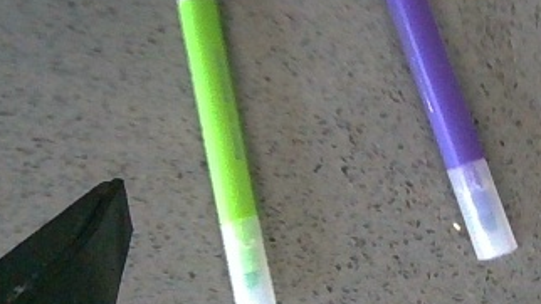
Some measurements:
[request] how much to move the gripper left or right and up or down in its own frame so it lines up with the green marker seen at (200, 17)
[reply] 6.1cm to the left, 4.9cm down
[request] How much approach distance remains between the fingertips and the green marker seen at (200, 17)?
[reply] 17.0cm
